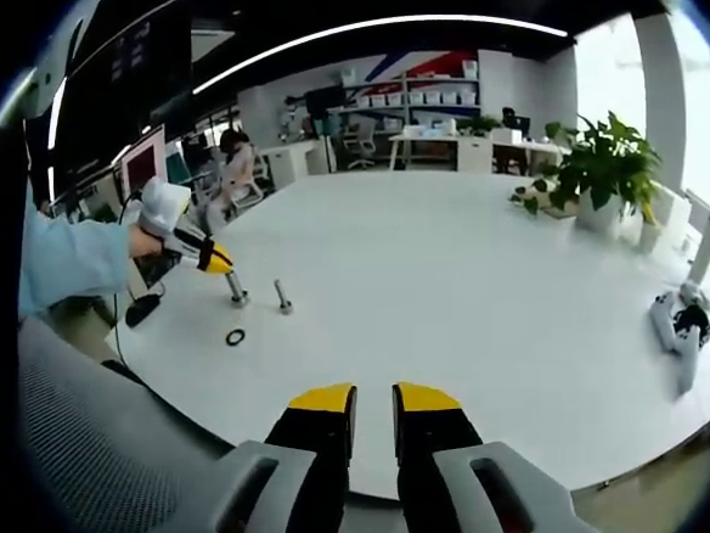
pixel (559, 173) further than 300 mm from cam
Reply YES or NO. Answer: YES
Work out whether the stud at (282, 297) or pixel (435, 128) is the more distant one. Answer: Pixel (435, 128)
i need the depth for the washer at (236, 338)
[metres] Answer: 0.363 m
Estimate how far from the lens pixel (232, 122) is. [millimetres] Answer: 5338 mm
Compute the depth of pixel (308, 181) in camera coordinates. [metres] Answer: 1.192 m
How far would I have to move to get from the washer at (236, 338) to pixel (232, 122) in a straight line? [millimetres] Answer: 6979 mm
